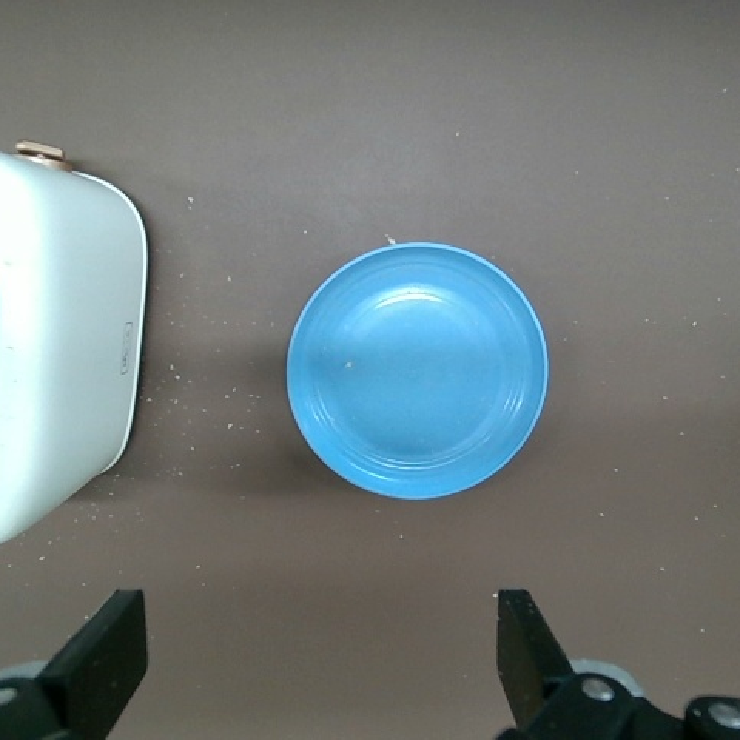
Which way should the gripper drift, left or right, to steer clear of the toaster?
right

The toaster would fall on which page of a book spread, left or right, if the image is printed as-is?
left

